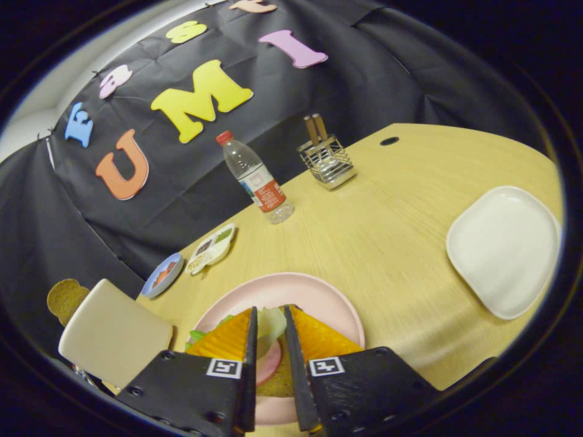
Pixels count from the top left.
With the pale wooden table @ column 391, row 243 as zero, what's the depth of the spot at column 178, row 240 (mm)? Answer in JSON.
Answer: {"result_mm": 567}
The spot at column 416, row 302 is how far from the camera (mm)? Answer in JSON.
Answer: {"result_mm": 126}
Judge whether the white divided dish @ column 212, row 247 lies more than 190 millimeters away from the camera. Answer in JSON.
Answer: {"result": true}
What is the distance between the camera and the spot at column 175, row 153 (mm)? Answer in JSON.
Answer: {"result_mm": 625}
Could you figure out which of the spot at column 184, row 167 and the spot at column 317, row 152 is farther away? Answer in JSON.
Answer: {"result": "spot at column 184, row 167"}
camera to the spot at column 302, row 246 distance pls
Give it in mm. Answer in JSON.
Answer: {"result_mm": 292}
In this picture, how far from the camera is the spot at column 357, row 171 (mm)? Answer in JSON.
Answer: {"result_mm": 395}
